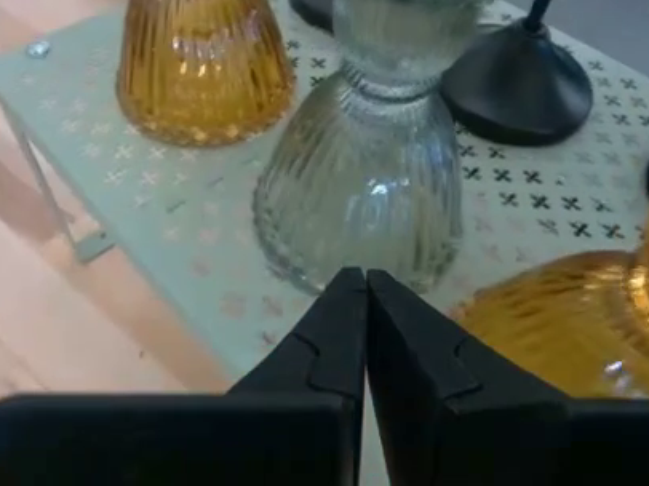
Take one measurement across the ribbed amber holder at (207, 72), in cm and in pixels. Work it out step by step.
Actual span ~ 5.3 cm
Opposite edges: (125, 27), (277, 27)
Apparent span = 277 - 125 = 152 px
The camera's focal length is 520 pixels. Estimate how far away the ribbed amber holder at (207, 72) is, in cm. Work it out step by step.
Distance = focal length * actual span / apparent span = 520 * 5.3 / 152 = 18.1 cm
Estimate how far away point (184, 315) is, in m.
0.149
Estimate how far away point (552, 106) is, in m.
0.201
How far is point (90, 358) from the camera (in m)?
0.275
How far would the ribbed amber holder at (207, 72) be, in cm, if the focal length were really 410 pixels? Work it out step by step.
Distance = focal length * actual span / apparent span = 410 * 5.3 / 152 = 14.3 cm
